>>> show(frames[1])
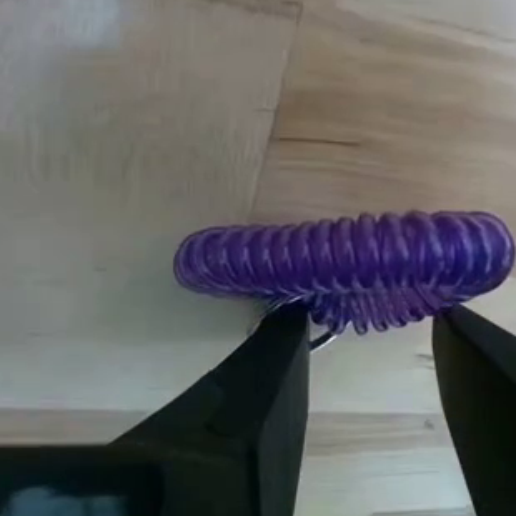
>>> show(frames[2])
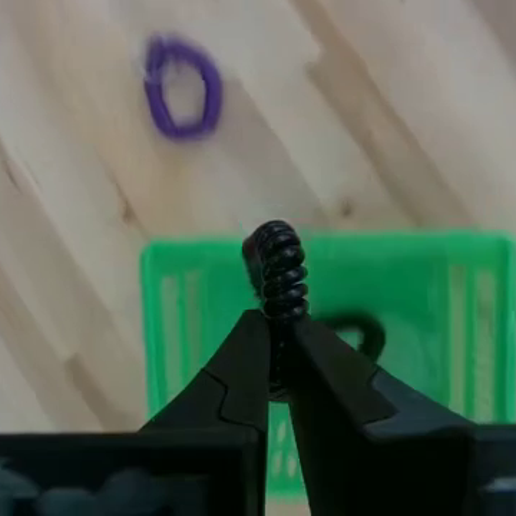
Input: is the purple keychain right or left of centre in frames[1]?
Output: right
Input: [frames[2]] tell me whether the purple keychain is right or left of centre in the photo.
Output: left
